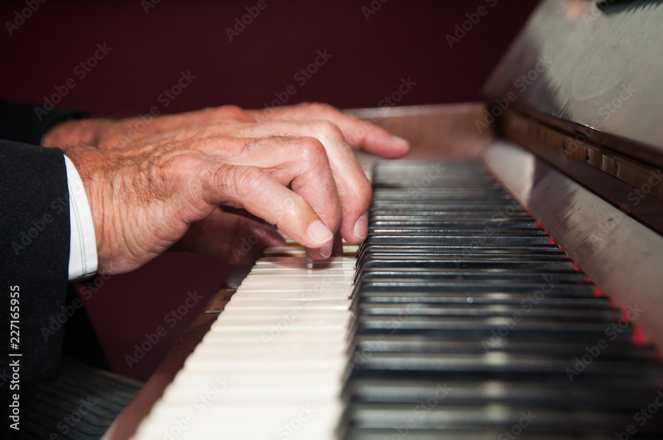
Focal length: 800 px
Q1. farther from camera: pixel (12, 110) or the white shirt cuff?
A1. pixel (12, 110)

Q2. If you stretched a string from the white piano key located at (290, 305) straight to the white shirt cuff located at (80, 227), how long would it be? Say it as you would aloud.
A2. eleven centimetres

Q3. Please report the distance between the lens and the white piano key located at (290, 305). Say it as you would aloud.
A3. thirty-four centimetres

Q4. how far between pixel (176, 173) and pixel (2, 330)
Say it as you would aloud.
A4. ten centimetres

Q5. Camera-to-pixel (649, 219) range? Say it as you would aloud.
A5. thirty-two centimetres

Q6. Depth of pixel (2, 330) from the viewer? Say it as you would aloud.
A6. thirty-five centimetres

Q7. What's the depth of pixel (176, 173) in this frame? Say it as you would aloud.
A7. thirty-eight centimetres

